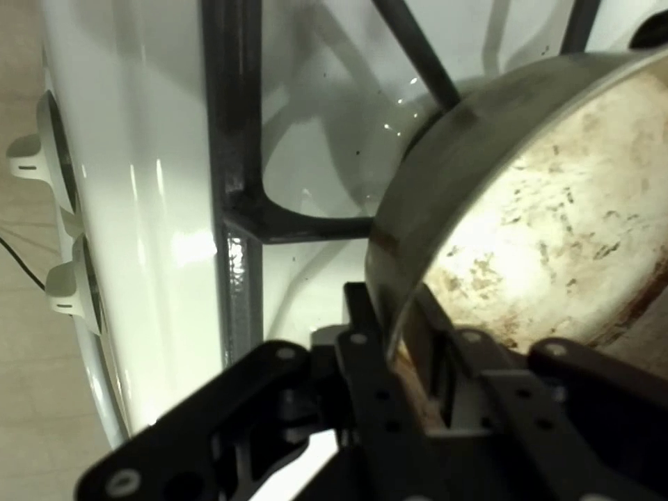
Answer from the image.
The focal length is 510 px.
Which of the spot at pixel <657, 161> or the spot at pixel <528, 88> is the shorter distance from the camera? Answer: spot at pixel <528, 88>
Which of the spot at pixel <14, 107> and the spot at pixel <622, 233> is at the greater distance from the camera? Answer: spot at pixel <14, 107>
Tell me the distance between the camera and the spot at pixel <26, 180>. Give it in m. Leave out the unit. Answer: 1.102
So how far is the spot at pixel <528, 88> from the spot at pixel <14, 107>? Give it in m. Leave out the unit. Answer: 1.164
